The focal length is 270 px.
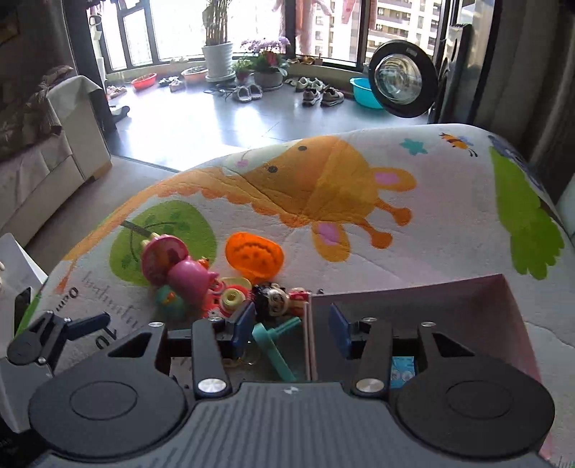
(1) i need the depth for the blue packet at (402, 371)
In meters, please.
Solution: Looks like 0.177 meters.
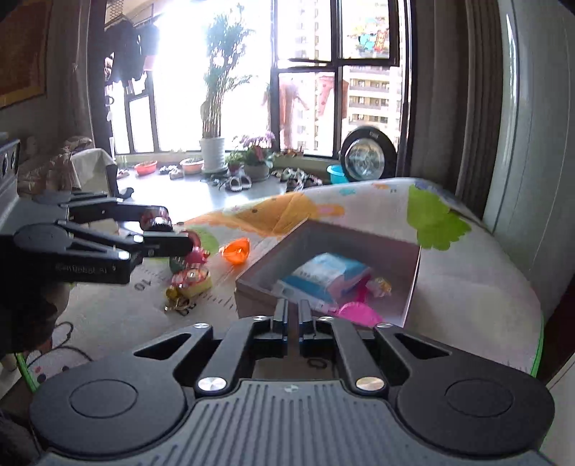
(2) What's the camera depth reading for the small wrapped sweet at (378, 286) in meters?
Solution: I'd estimate 0.366 meters.
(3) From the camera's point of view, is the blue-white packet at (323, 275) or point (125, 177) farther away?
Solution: That would be point (125, 177).
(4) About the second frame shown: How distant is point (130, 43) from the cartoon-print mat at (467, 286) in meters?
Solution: approx 3.297 meters
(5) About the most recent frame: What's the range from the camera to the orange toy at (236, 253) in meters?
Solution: It's roughly 0.450 meters from the lens.
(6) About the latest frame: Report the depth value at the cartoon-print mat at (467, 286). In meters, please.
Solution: Depth: 0.364 meters.
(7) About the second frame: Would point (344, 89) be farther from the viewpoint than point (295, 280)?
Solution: Yes.
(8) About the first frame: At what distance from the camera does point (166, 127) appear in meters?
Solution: Close to 1.696 meters.
